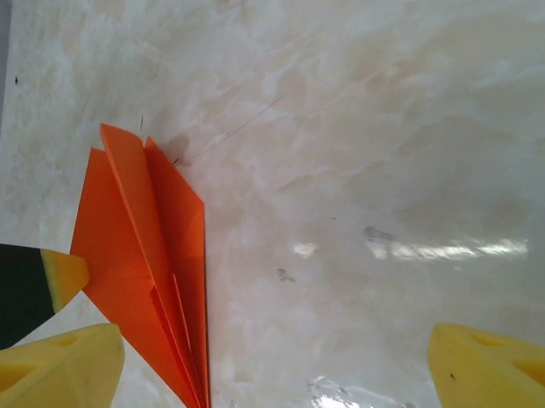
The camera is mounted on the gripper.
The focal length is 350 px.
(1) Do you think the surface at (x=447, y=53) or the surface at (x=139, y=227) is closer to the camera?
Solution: The surface at (x=447, y=53)
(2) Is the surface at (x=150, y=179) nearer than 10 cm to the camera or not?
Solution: No
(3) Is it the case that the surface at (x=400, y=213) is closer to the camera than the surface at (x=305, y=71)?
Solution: Yes
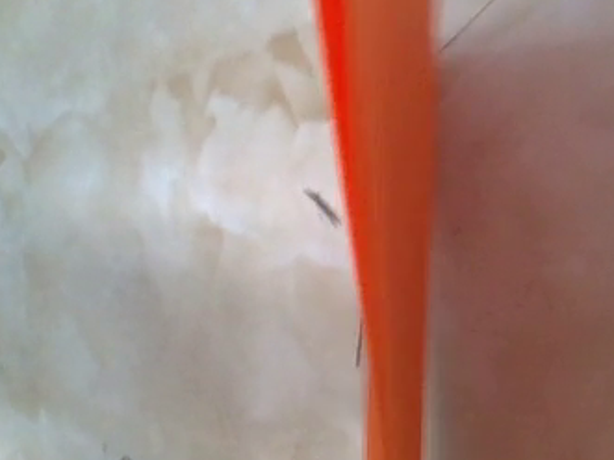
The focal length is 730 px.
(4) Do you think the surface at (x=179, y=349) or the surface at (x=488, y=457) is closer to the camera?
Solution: The surface at (x=488, y=457)
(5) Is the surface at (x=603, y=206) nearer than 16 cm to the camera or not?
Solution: Yes
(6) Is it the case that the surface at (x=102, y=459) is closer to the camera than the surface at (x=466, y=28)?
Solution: No
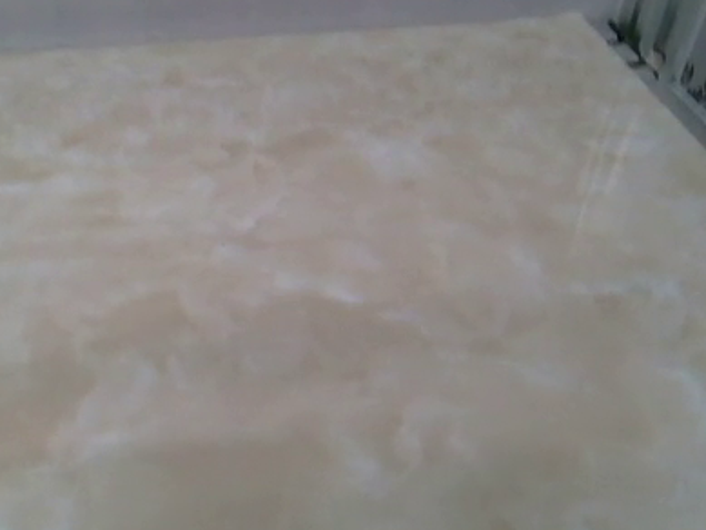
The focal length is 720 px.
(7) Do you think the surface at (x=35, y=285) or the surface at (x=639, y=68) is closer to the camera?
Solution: The surface at (x=35, y=285)
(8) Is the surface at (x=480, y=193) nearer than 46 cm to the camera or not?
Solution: Yes
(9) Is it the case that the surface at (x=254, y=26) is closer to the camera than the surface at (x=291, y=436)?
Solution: No
